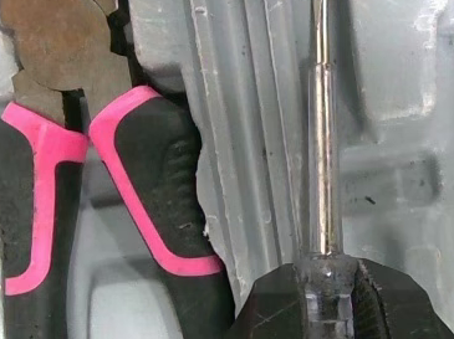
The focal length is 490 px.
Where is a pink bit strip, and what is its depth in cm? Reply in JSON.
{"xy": [55, 145], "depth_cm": 10.5}
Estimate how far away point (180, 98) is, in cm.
10.8
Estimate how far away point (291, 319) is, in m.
0.07
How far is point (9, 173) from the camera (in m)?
0.11
